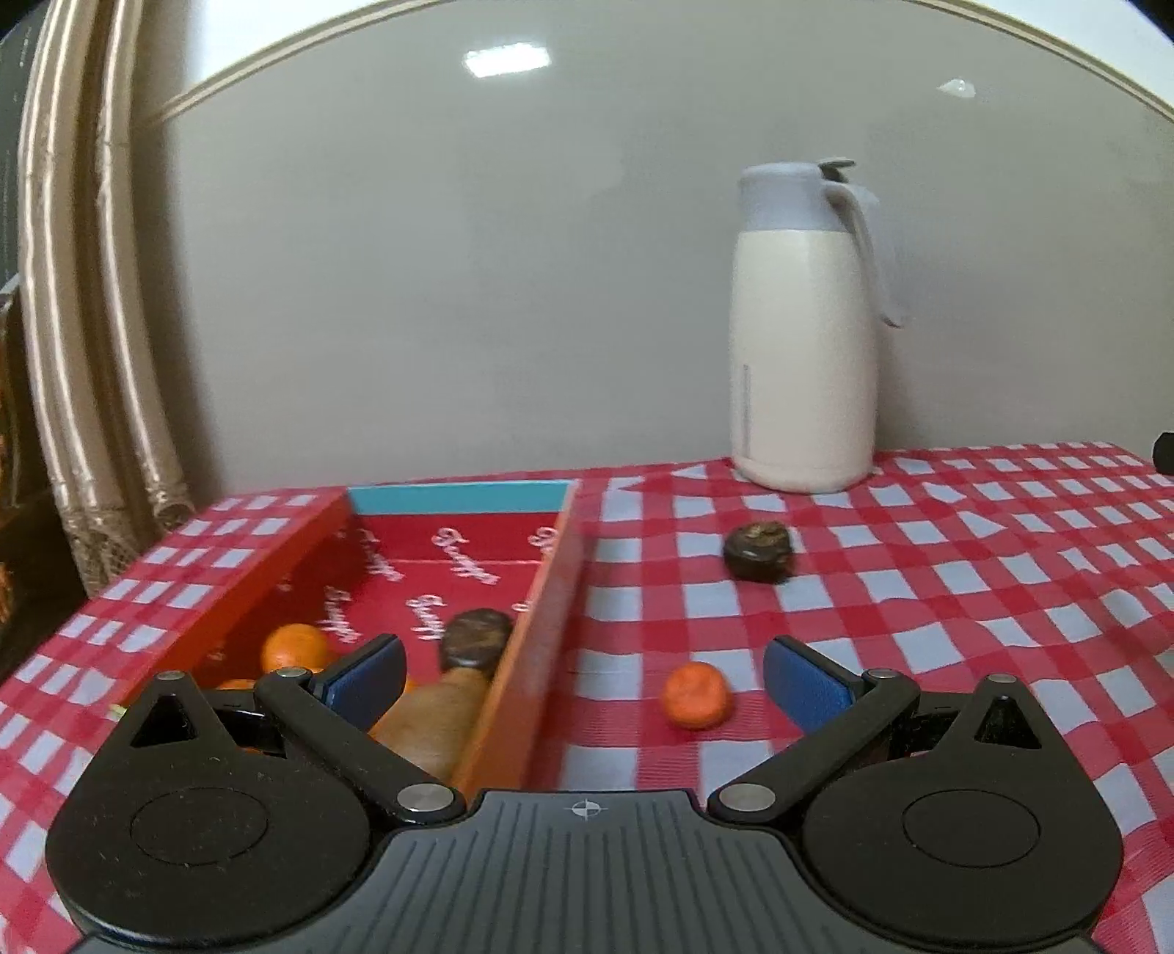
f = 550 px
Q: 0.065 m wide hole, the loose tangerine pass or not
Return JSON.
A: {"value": true}
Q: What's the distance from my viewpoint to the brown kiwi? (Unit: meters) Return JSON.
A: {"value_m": 0.170}
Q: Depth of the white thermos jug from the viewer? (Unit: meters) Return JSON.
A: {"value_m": 0.371}
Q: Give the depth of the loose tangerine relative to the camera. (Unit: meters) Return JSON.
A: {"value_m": 0.215}
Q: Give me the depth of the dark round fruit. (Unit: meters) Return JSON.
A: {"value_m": 0.252}
